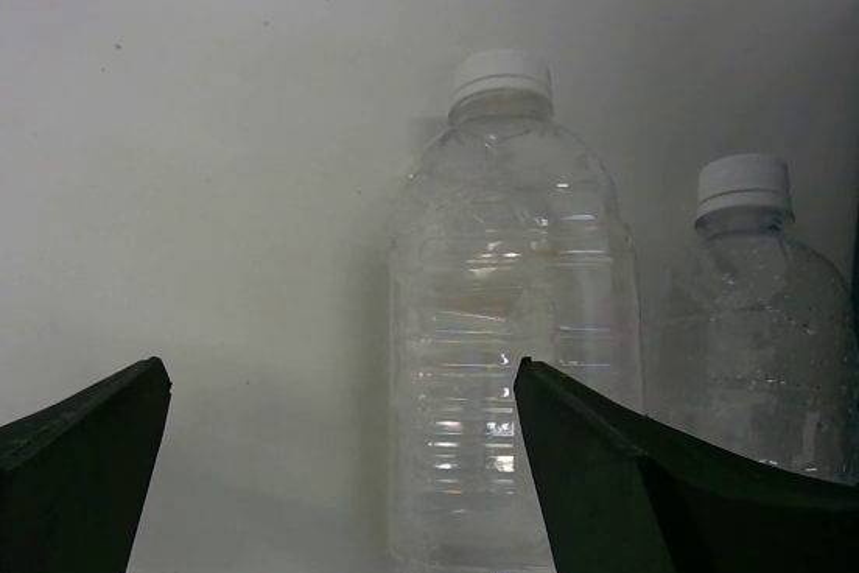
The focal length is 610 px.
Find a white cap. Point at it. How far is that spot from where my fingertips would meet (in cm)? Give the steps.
Where the fingertips would meet: at (339, 374), depth ≈ 14.9 cm
White cap: at (743, 179), depth ≈ 21.8 cm
Ahead = object depth - fingertip depth = 21.8 - 14.9 = 6.9 cm
Right of the fingertips ≈ 14.2 cm
Down from the fingertips ≈ -6.1 cm
Total distance = √(ahead² + right² + down²) = √(6.9² + 14.2² + (-6.1)²) = 16.9 cm
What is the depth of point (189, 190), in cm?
28.9
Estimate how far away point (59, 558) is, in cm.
9.7
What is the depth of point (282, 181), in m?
0.28
